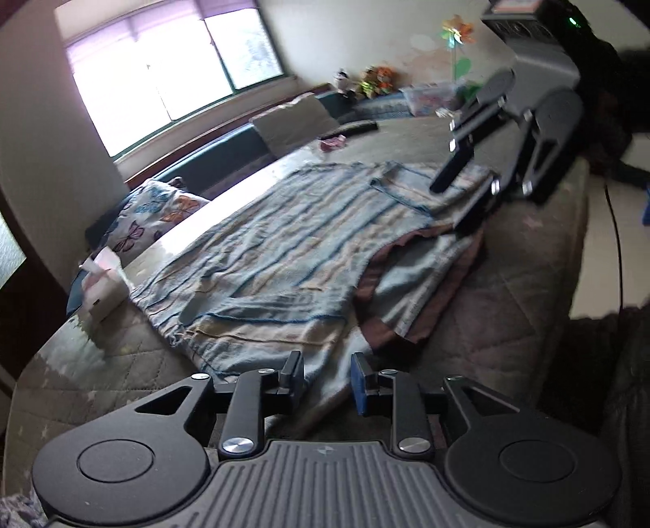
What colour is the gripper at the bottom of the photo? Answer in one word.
Black
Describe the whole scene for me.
This is an indoor room with a bright window and a large surface under a quilted cover, where a piece of clothing has been laid out. A second robot arm reaches in from the upper right. Cushions and some small colourful toys sit around the far side.
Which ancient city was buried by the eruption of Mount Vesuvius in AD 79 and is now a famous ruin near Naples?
Pompeii
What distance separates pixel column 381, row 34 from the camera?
around 1778 mm
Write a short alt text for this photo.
A striped garment lies spread out on a padded surface in front of a robot's grippers.
